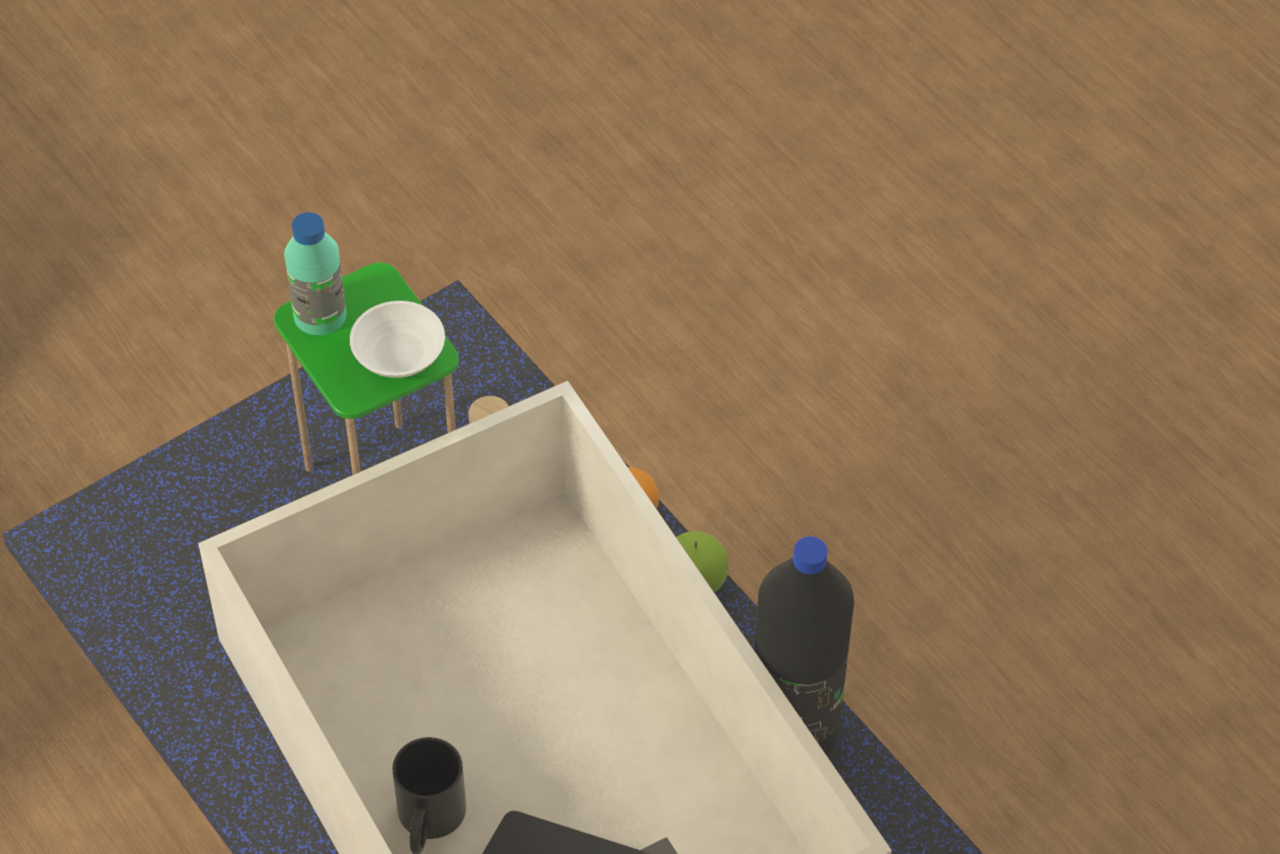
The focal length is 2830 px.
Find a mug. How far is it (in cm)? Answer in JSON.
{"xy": [429, 789], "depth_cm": 272.2}
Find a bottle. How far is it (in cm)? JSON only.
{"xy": [807, 636], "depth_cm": 255.9}
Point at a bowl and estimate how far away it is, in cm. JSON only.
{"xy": [397, 338], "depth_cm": 273.3}
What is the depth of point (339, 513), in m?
2.755
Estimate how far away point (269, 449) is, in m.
2.972
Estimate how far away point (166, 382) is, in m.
3.875
